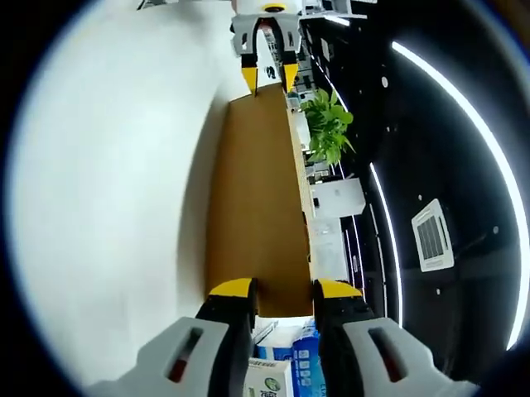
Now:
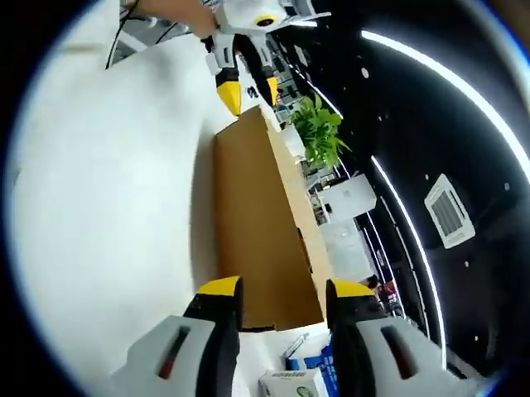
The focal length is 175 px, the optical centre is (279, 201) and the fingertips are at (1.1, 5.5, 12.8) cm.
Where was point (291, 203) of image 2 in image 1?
[300, 192]
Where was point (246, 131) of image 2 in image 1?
[262, 106]
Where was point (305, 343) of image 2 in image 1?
[275, 332]
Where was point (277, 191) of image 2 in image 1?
[290, 178]
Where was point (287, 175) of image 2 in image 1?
[299, 163]
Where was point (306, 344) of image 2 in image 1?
[276, 333]
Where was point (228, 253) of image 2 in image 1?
[219, 236]
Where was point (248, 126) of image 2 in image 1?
[265, 102]
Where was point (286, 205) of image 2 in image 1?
[297, 193]
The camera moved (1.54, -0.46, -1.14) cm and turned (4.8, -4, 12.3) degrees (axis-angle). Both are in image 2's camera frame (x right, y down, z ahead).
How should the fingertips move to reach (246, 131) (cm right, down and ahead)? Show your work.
Match in image 1: (262, 106)
Lens distortion: too large to triangulate
Estimated depth ≈ 23.4 cm
Right of the camera ≈ -4.8 cm
Down from the camera ≈ -10.2 cm
From the fingertips = (right, down, depth) − fingertips = (-4.8, -10.2, 23.4) − (1.1, 5.5, 12.8) = (-5.9, -15.7, 10.6) cm
Is that point where the fingertips would close? no
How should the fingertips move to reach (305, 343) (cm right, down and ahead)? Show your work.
Match in image 1: (275, 332)
Lens distortion: too large to triangulate
Estimated depth ≈ 22.6 cm
Right of the camera ≈ 4.6 cm
Down from the camera ≈ 24.7 cm
From the fingertips = (right, down, depth) − fingertips = (4.6, 24.7, 22.6) − (1.1, 5.5, 12.8) = (3.5, 19.2, 9.8) cm
Is that point where the fingertips would close? no
